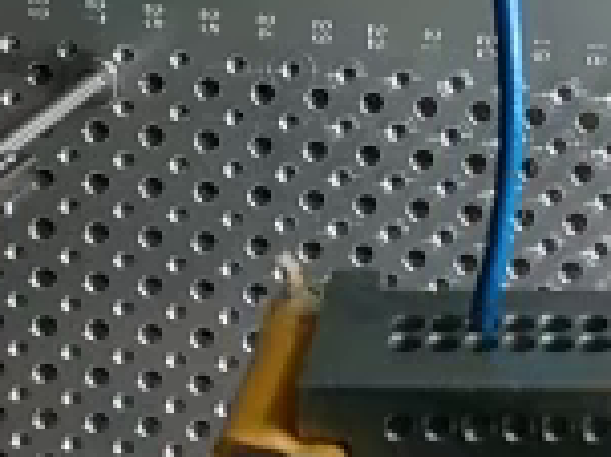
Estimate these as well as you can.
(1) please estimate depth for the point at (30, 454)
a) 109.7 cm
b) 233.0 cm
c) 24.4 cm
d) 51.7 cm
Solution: d
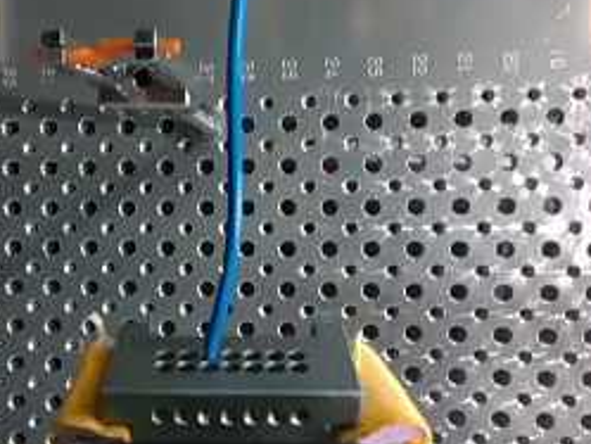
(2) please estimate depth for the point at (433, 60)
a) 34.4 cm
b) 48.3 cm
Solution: a
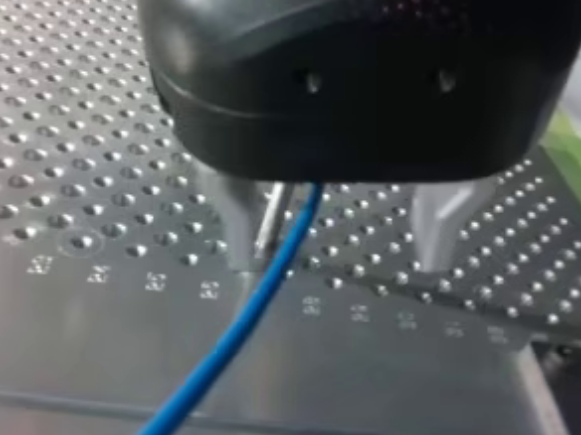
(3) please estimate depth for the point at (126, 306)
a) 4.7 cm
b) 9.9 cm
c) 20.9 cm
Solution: c
